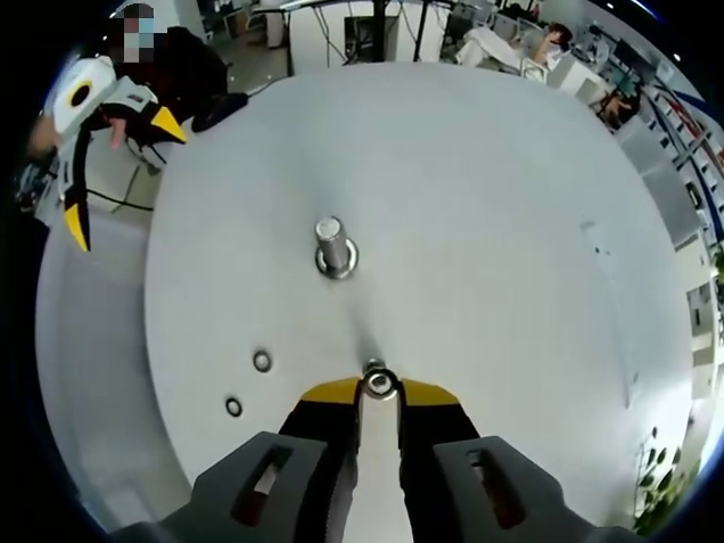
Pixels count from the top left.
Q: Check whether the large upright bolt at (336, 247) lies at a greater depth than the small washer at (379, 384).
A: yep
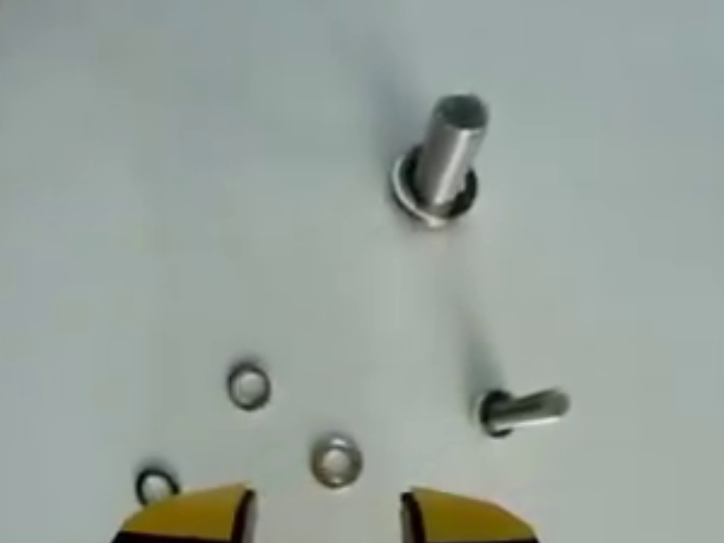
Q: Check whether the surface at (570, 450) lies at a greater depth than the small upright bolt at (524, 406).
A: yep
